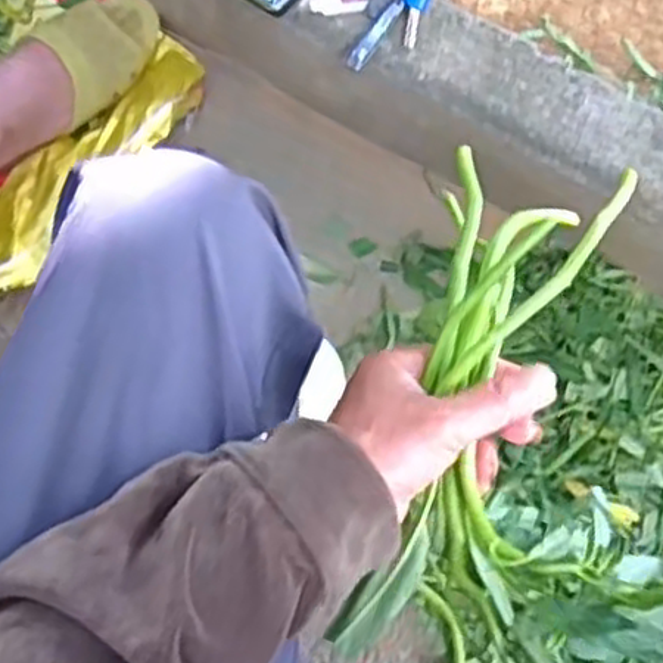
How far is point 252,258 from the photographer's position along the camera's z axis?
1.455ft

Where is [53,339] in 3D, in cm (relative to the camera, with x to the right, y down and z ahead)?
(-11.3, 0.3, 40.8)

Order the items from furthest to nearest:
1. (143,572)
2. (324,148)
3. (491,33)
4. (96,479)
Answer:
(324,148) → (491,33) → (96,479) → (143,572)

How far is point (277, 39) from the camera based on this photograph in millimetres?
925

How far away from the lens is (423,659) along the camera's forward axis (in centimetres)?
81.0

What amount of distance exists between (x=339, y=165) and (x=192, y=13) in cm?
21.7

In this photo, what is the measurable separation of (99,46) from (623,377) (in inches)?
23.73

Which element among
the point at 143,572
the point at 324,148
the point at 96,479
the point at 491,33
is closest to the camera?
the point at 143,572

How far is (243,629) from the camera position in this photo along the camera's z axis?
37.4cm

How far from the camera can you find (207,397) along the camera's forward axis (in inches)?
16.55

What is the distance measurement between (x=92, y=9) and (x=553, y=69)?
0.462 m

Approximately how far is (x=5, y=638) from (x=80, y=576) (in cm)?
3.2

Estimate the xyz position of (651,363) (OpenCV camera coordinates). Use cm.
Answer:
(29.0, 2.9, 86.9)

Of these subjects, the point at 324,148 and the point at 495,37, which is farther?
the point at 324,148

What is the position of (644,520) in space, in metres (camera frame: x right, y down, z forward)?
(0.265, 0.161, 0.818)

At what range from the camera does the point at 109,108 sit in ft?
3.277

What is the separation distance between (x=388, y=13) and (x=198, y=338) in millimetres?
541

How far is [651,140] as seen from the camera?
2.704 ft

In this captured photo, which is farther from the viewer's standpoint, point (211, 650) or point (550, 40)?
point (550, 40)

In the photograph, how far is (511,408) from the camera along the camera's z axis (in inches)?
16.33

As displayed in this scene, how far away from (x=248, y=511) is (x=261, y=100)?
669 millimetres

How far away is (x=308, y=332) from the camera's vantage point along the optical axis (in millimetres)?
481

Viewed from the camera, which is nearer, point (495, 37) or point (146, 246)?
point (146, 246)
